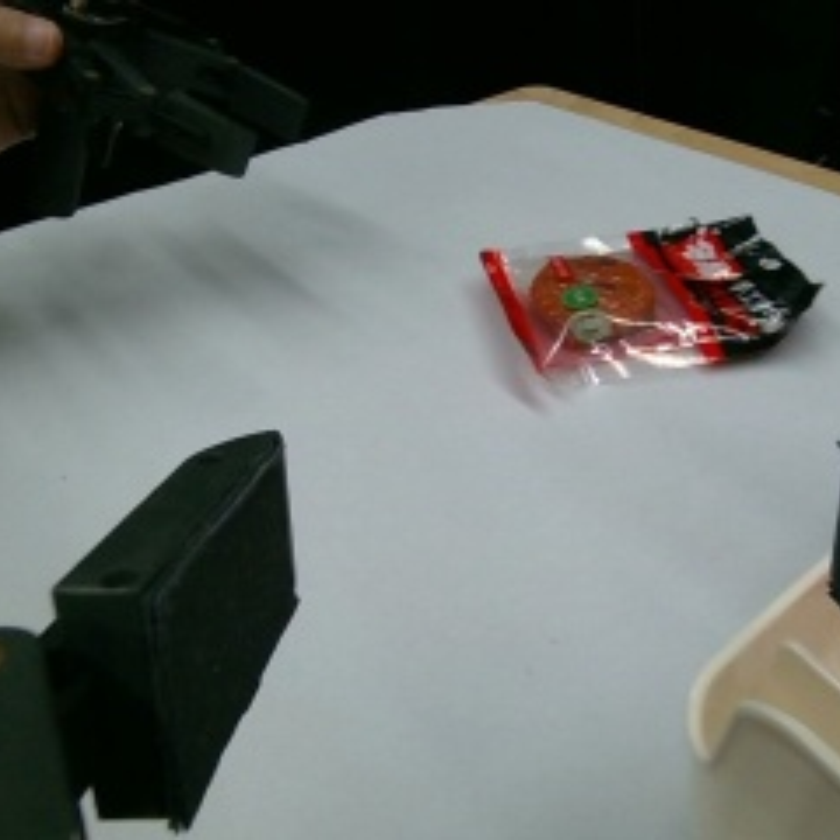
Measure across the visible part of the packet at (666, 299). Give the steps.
Real size ~ 14.7 cm
Opposite edges: (510, 321), (812, 280)
Apparent size = sqrt((812 - 510)**2 + (321 - 280)**2) = 305 px
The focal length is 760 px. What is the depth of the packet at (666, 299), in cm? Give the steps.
Depth = focal length * real size / apparent size = 760 * 14.7 / 305 = 36.6 cm
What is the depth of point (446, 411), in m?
0.339
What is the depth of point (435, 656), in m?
0.243
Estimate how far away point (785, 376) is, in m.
0.342
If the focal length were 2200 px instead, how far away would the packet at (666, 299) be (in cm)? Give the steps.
Depth = focal length * real size / apparent size = 2200 * 14.7 / 305 = 106.0 cm
